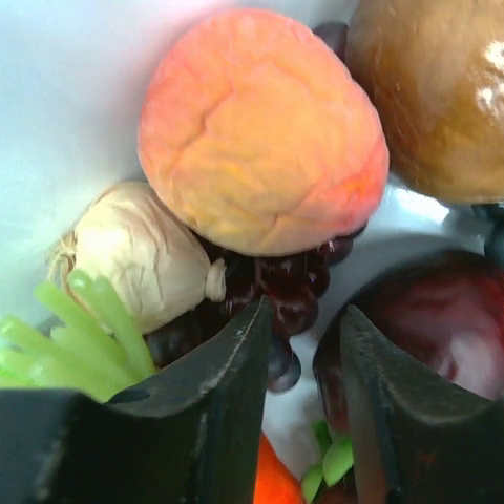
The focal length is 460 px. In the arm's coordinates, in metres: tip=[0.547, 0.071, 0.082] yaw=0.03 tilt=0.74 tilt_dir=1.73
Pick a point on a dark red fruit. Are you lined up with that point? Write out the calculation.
Dark red fruit: at (316, 268)
Going straight down, the gripper lands at: (308, 305)
Offset right in the image ≈ 0.002 m
Offset up in the image ≈ 0.013 m
Image right, in the arm's axes = (cos(yaw), sin(yaw)) = (cos(0.03), sin(0.03)) = (1.000, 0.030)
Image up, in the arm's axes = (-sin(yaw), cos(yaw)) = (-0.030, 1.000)
Move = offset right * image right + offset up * image up = 0.002 * (1.000, 0.030) + 0.013 * (-0.030, 1.000) = (0.002, 0.013) m
Target = tip + move = (0.547, 0.071) + (0.002, 0.013) = (0.549, 0.084) m
Length of the move = sqrt(0.002^2 + 0.013^2) = 0.013 m
Lined up (within 0.02 m)? 0.013 < 0.02, so yes
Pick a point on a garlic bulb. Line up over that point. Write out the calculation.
Garlic bulb: at (127, 244)
Going straight down, the gripper lands at: (308, 305)
Offset right in the image ≈ -0.051 m
Offset up in the image ≈ 0.025 m
Image right, in the arm's axes = (cos(yaw), sin(yaw)) = (cos(0.03), sin(0.03)) = (1.000, 0.030)
Image up, in the arm's axes = (-sin(yaw), cos(yaw)) = (-0.030, 1.000)
Move = offset right * image right + offset up * image up = -0.051 * (1.000, 0.030) + 0.025 * (-0.030, 1.000) = (-0.052, 0.023) m
Target = tip + move = (0.547, 0.071) + (-0.052, 0.023) = (0.495, 0.094) m
Length of the move = sqrt((-0.052)^2 + 0.023^2) = 0.057 m
Lined up to begin with (within 0.02 m)? 0.057 >= 0.02, so no
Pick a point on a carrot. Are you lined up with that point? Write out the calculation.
Carrot: at (270, 467)
Going straight down, the gripper lands at: (308, 305)
Offset right in the image ≈ -0.015 m
Offset up in the image ≈ -0.065 m
Image right, in the arm's axes = (cos(yaw), sin(yaw)) = (cos(0.03), sin(0.03)) = (1.000, 0.030)
Image up, in the arm's axes = (-sin(yaw), cos(yaw)) = (-0.030, 1.000)
Move = offset right * image right + offset up * image up = -0.015 * (1.000, 0.030) + (-0.065) * (-0.030, 1.000) = (-0.013, -0.065) m
Target = tip + move = (0.547, 0.071) + (-0.013, -0.065) = (0.534, 0.006) m
Length of the move = sqrt((-0.013)^2 + (-0.065)^2) = 0.066 m
Lined up (within 0.02 m)? 0.066 >= 0.02, so no
